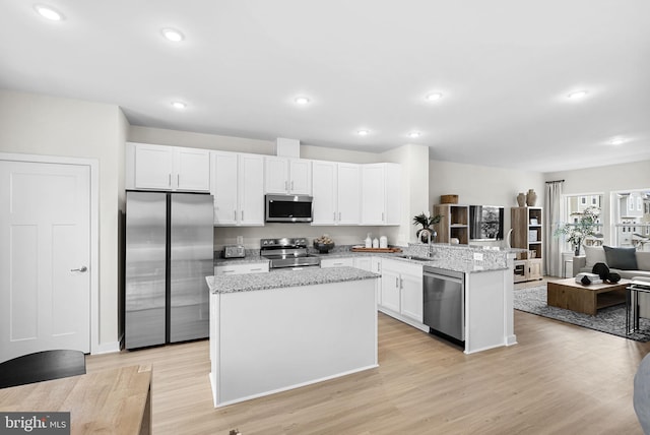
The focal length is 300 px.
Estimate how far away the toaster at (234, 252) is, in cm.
439.5
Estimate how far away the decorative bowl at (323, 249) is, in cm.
496.3
